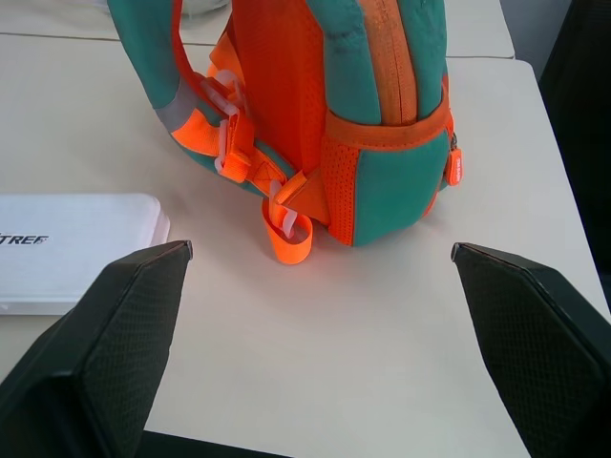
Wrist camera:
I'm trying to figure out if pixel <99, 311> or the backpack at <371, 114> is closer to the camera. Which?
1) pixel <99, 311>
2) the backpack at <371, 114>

1)

